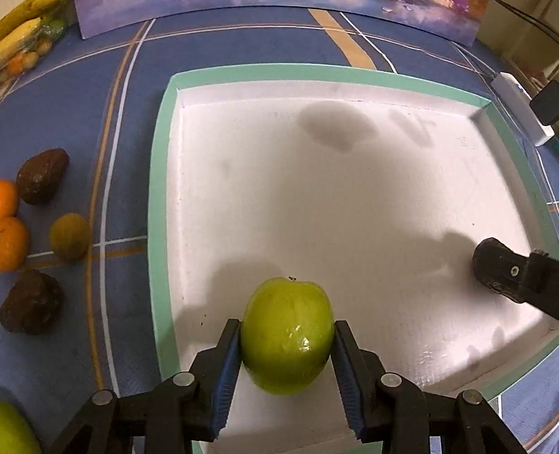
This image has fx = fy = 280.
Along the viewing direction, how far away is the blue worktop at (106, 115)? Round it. Approx. 18 cm.
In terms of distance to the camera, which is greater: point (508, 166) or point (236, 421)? Point (508, 166).
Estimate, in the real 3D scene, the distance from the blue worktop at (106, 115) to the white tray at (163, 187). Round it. Approx. 11 cm.
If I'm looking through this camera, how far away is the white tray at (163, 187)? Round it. Approx. 13 cm.
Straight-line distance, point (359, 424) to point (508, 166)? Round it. Approx. 27 cm.
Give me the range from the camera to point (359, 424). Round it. Approx. 6 cm.
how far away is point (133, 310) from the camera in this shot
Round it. Approx. 13 cm.
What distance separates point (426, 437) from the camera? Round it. Approx. 4 cm.
